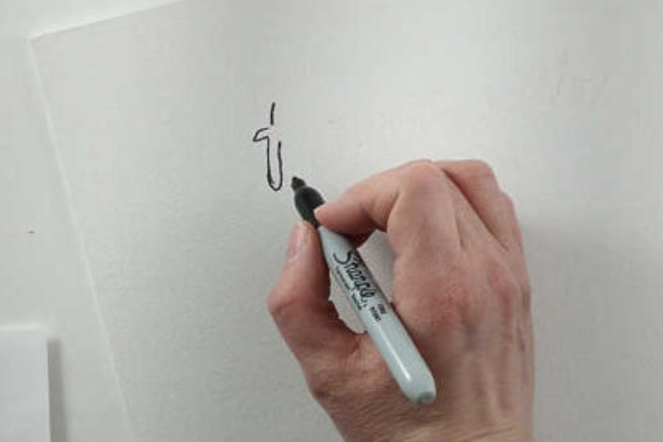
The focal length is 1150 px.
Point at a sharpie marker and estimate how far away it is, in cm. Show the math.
Pixel: (370, 303)
Edges: (292, 178), (430, 403)
Apparent size = √((430 - 292)² + (403 - 178)²) = 264 px
Actual size ≈ 10.6 cm
Distance from the camera = focal length · actual size / apparent size = 1150 · 10.6 / 264 = 46.2 cm
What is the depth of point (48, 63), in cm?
54.2
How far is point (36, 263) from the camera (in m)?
0.552
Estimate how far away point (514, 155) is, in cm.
52.3
